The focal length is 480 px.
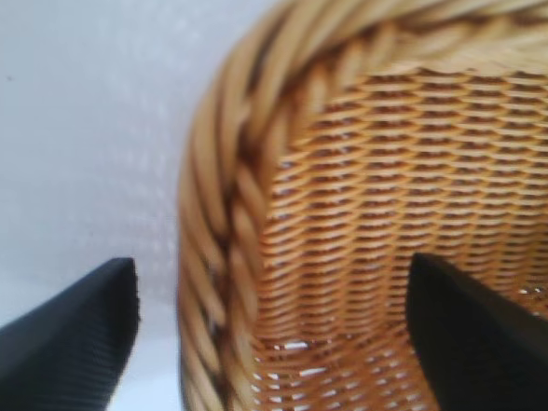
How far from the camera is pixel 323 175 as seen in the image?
0.614 ft

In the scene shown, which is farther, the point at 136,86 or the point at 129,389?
the point at 129,389

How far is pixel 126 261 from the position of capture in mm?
116

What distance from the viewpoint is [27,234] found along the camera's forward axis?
0.17m

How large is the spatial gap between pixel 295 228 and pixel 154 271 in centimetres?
5.9

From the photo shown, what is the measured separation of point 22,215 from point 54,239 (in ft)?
0.04

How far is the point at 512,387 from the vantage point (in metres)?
0.08

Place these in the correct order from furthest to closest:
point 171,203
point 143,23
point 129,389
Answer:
point 129,389, point 171,203, point 143,23

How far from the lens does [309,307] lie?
219mm

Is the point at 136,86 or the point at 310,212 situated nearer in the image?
the point at 136,86

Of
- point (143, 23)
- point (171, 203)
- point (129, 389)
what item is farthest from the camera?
point (129, 389)

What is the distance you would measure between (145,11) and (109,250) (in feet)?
0.29

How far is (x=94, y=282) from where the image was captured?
0.340ft

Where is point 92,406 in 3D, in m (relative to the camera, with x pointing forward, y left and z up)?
(0.099, 0.036, -0.040)

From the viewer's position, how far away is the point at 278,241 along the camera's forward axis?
0.20 meters

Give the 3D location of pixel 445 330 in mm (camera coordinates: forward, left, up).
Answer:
(103, -36, -26)

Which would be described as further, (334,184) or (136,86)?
(334,184)

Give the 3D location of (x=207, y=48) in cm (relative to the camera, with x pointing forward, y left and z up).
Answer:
(16.0, 2.2, 5.3)

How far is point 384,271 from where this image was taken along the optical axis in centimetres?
22.4

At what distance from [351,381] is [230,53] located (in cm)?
15.5

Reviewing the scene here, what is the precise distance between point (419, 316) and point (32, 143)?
0.13 meters

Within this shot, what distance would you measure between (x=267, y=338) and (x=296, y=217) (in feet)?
0.22

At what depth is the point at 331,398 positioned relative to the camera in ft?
0.72
